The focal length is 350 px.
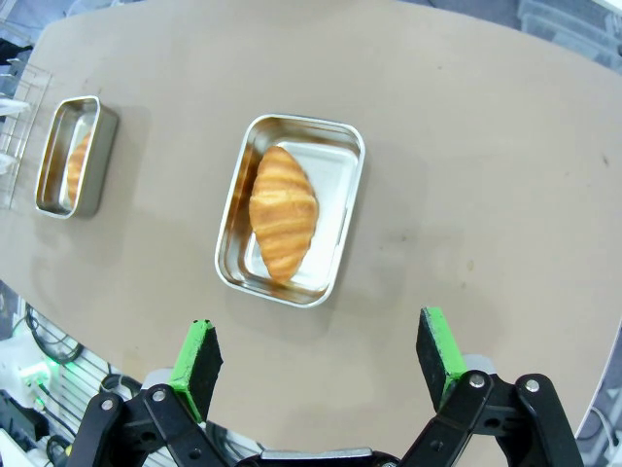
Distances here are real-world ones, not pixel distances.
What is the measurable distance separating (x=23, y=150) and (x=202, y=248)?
1.675 ft

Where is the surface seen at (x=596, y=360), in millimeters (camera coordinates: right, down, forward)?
(341, 143, 306)

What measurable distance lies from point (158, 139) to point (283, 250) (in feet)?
0.82

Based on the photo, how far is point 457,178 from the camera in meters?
0.36

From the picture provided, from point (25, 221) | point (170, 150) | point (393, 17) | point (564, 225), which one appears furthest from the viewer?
point (25, 221)

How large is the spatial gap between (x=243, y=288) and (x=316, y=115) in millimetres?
213

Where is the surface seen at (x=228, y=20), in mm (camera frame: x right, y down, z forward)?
(-119, -317, 433)

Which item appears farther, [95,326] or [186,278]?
[95,326]

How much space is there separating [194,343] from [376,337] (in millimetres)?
284

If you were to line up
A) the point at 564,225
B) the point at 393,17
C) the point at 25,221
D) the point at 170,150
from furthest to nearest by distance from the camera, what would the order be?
1. the point at 25,221
2. the point at 170,150
3. the point at 393,17
4. the point at 564,225

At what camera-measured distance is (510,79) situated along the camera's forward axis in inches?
13.55

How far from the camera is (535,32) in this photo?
1.04m

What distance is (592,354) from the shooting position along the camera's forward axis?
30.8 centimetres

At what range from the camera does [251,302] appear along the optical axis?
0.40m

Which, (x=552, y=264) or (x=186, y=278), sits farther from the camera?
(x=186, y=278)

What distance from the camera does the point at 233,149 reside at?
1.371 feet

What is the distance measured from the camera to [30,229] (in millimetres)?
515

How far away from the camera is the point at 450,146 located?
36.0cm

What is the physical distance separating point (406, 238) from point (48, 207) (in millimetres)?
537

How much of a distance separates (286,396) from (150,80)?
48.1 cm

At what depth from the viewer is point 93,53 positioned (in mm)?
500

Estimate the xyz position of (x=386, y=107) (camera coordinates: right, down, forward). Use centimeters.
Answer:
(8.6, -15.2, 37.8)

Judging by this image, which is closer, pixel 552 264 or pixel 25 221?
pixel 552 264
